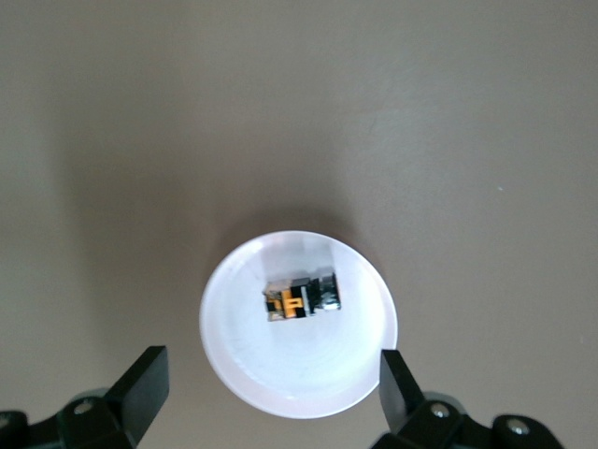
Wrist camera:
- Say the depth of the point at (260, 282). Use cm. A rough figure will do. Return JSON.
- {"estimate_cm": 35}
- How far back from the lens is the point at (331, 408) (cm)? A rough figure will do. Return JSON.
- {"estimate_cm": 35}
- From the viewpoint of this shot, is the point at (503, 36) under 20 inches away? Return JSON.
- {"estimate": true}
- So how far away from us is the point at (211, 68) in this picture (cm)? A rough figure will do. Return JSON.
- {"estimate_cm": 33}
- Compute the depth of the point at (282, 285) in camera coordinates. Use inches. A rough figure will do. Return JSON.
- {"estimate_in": 13}
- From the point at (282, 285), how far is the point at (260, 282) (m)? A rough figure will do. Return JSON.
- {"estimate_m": 0.03}
